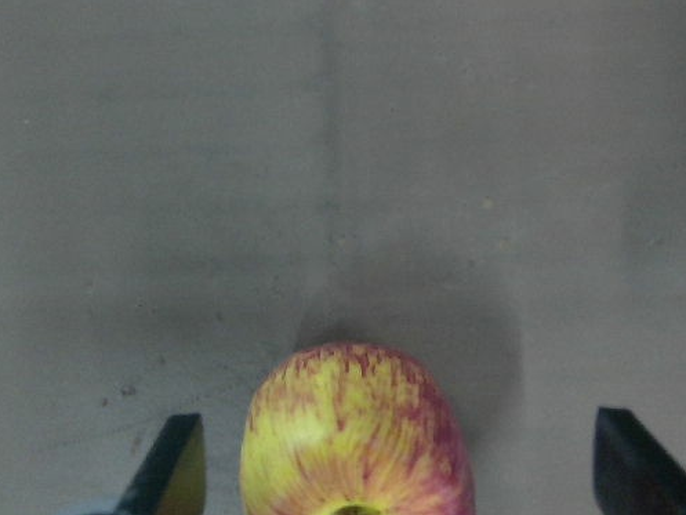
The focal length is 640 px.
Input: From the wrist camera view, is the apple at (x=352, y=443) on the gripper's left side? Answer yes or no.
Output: Yes
